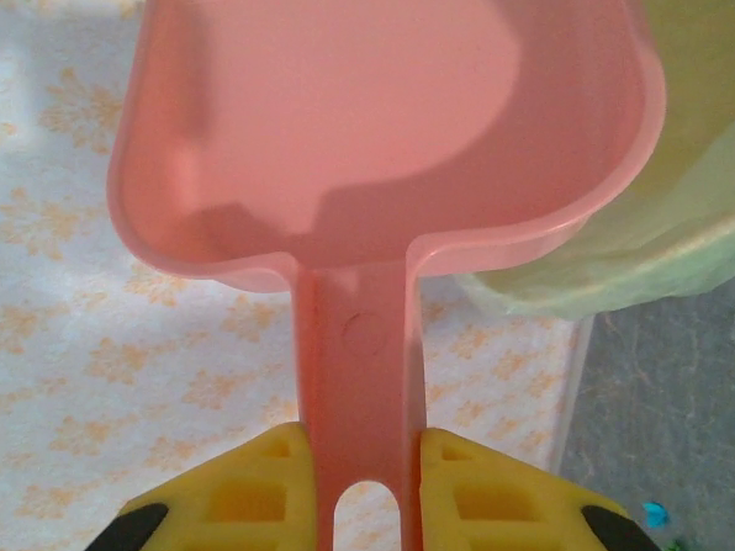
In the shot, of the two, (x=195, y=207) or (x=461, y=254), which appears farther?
(x=195, y=207)

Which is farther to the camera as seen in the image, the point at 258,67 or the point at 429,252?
the point at 258,67

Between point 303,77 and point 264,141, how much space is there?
0.98 inches

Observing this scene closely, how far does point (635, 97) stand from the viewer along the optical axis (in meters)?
0.10

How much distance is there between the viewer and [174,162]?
149 mm

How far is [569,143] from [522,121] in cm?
1.5

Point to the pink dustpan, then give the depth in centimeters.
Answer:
(381, 126), 14.6 centimeters

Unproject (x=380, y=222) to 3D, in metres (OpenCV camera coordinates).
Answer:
(0.004, -0.015, 0.139)

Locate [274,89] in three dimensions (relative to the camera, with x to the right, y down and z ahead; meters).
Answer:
(-0.030, -0.060, 0.156)

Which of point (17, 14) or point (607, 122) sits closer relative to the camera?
point (607, 122)

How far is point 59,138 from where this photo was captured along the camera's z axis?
1.084 feet

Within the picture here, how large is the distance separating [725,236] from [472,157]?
0.212ft

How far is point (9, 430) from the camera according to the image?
43.7 centimetres

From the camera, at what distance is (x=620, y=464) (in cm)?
65.2

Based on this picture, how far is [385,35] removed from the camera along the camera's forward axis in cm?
15.3

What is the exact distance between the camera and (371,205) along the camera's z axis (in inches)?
5.53

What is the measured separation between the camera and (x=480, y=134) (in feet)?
0.46

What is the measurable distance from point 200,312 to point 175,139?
0.32 meters
